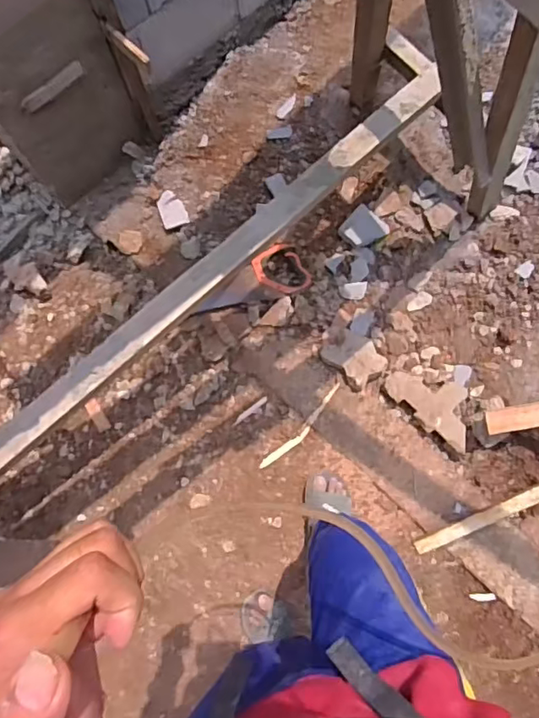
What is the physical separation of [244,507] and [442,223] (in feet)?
2.955

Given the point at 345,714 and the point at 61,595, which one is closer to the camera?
the point at 61,595

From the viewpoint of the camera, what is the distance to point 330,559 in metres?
0.806

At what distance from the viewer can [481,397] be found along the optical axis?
4.587 feet

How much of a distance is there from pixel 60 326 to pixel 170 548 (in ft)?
2.182

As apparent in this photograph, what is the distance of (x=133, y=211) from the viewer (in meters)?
1.634

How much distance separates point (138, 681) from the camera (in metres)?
1.305

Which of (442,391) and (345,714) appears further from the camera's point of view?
(442,391)

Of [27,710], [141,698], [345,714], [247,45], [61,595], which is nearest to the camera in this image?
[27,710]

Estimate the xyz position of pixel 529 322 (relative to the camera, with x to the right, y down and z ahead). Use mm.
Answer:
(673, -94, 1382)

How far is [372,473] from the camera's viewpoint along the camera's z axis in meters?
1.418

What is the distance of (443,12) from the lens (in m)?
0.859

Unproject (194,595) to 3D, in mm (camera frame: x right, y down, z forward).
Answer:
(-177, 576, 1373)

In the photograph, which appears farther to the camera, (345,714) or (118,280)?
(118,280)

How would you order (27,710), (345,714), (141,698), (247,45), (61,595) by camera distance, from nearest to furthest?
(27,710) < (61,595) < (345,714) < (141,698) < (247,45)

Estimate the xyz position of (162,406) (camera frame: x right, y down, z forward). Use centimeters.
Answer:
(-28.0, 12.8, 151.6)

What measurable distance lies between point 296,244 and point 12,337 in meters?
0.816

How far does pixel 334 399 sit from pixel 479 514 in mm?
461

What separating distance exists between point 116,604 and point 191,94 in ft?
5.405

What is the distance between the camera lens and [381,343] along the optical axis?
1.479 metres

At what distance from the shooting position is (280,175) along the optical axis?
5.107 feet

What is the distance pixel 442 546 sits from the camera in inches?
53.17

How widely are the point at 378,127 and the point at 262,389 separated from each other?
2.369ft
